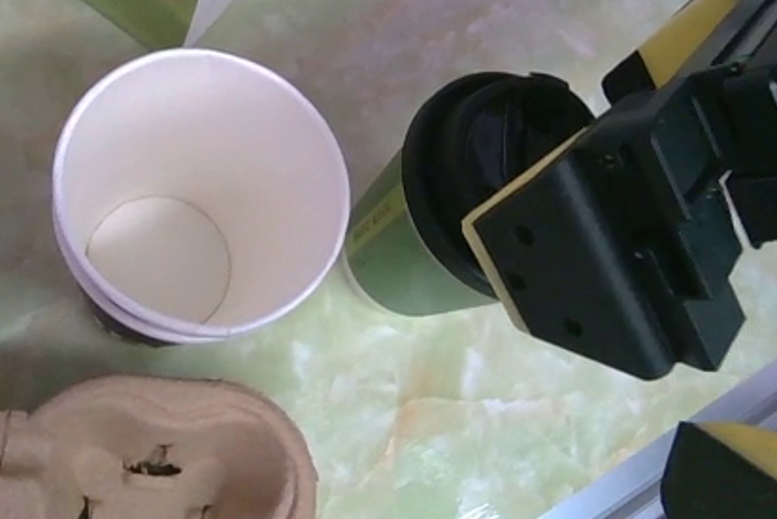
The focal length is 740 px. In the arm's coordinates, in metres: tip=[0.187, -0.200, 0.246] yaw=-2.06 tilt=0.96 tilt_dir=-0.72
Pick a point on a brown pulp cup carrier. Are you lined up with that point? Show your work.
Brown pulp cup carrier: at (108, 499)
Spot straight below the gripper: (129, 468)
Error right in the image ≈ -0.006 m
Error up in the image ≈ -0.011 m
Image right, in the arm's axes = (cos(yaw), sin(yaw)) = (cos(-2.06), sin(-2.06)) = (-0.470, -0.883)
Image up, in the arm's axes = (-sin(yaw), cos(yaw)) = (0.883, -0.470)
Move = error right * image right + error up * image up = -0.006 * (-0.470, -0.883) + (-0.011) * (0.883, -0.470) = (-0.007, 0.010) m
Target = tip + move = (0.187, -0.200) + (-0.007, 0.010) = (0.180, -0.190) m
Length of the move = sqrt((-0.007)^2 + 0.010^2) = 0.012 m
Lined up (within 0.02 m)? 0.012 < 0.02, so yes
